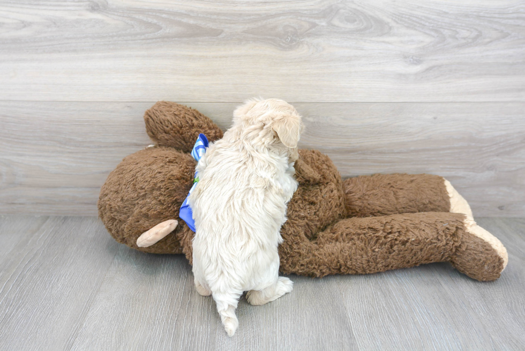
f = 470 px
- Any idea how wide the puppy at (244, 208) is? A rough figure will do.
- around 0.13 meters
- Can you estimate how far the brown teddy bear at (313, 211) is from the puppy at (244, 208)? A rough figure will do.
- around 0.14 meters
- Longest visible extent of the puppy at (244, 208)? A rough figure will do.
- around 0.32 meters
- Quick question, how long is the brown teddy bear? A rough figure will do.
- around 0.61 meters
